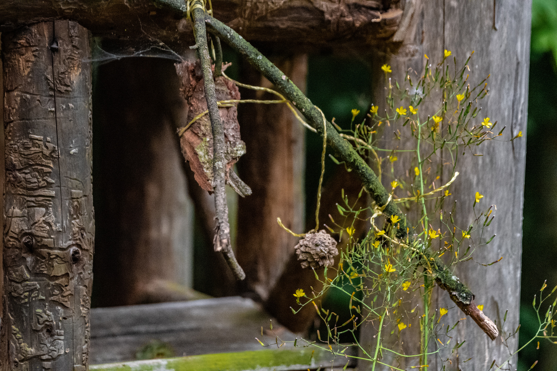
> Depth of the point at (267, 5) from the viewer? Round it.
78 centimeters
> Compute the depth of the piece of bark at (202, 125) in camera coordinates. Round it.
71 centimeters
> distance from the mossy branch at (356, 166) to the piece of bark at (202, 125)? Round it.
17 centimeters
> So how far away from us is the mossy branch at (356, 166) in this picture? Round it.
74 centimeters
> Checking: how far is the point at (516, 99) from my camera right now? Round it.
84 centimeters
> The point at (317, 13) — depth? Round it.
79 centimeters
